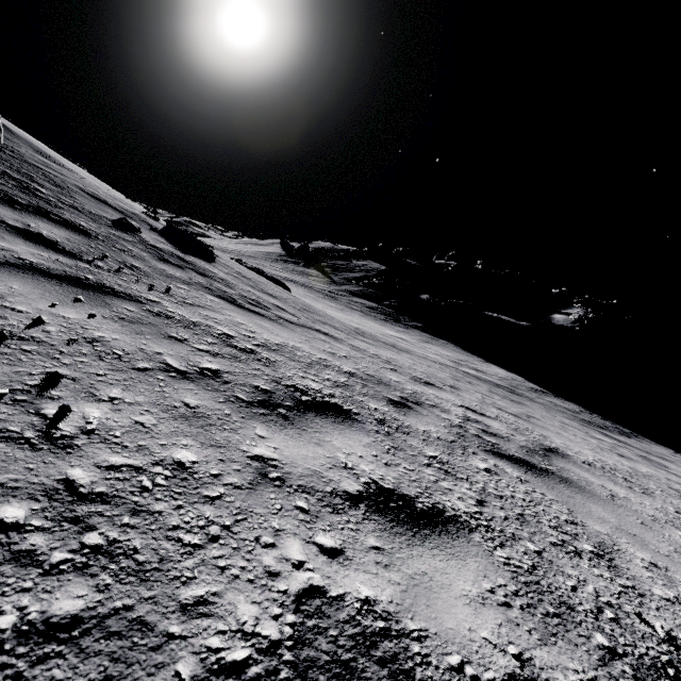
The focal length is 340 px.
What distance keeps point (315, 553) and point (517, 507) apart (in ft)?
5.87

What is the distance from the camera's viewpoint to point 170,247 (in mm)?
6453

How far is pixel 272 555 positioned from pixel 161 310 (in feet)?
8.56

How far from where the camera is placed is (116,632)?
769 mm

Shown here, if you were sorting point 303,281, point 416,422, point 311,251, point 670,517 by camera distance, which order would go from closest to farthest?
point 416,422 → point 670,517 → point 303,281 → point 311,251

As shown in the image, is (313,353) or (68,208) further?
(68,208)

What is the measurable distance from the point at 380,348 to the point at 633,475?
218 inches

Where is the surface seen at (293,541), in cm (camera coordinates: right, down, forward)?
(-17, 72, 123)

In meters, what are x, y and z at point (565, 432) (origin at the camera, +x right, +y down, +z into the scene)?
(5.42, 2.22, 8.20)

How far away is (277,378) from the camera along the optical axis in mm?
2758

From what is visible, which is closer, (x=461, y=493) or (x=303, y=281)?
(x=461, y=493)

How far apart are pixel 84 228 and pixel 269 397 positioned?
4.10m

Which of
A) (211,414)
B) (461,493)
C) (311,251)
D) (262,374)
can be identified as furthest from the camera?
(311,251)

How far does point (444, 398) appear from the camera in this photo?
539 cm

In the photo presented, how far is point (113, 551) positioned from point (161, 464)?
39 cm

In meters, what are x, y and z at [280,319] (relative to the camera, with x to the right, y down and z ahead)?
(-1.01, -0.35, 5.70)

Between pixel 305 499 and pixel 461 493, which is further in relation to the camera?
pixel 461 493

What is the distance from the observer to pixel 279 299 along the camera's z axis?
26.7 feet

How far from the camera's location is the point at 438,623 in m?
1.14

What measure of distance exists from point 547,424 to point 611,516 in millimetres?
6073

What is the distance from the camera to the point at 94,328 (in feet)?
7.00

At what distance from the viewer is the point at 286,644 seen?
0.89 m

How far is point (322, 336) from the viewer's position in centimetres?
601
